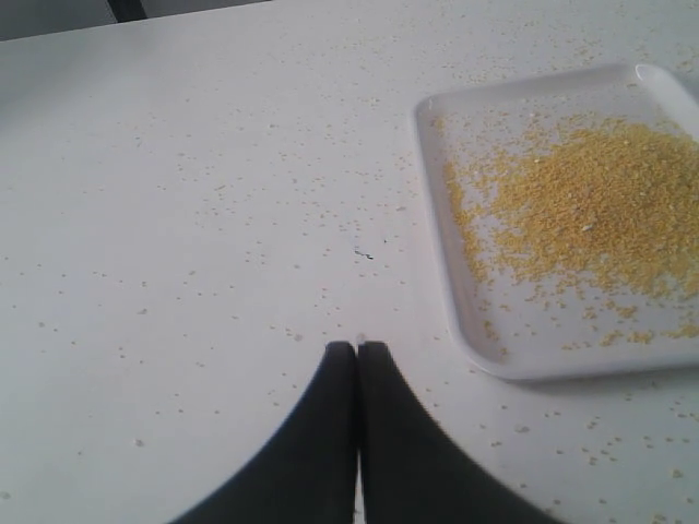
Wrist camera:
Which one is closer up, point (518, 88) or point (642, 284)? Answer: point (642, 284)
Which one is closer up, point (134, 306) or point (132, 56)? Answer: point (134, 306)
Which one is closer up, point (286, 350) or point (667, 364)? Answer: point (667, 364)
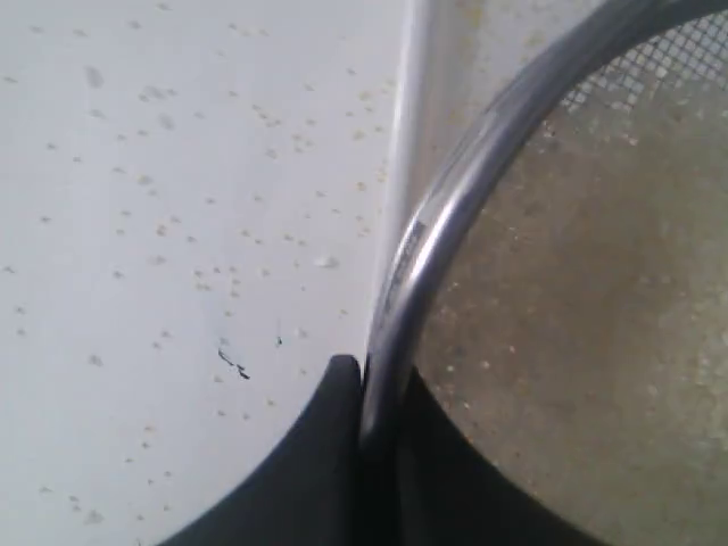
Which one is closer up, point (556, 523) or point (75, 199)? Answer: point (556, 523)
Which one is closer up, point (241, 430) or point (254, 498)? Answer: point (254, 498)
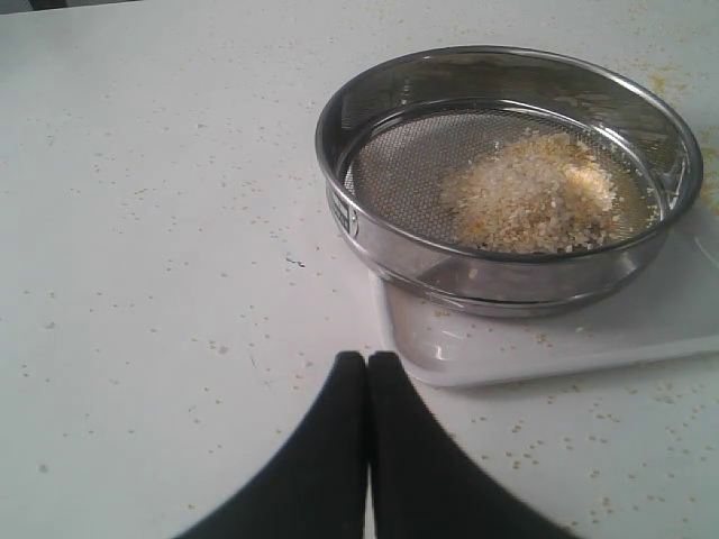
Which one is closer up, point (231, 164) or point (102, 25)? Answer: point (231, 164)
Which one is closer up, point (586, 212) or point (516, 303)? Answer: point (516, 303)
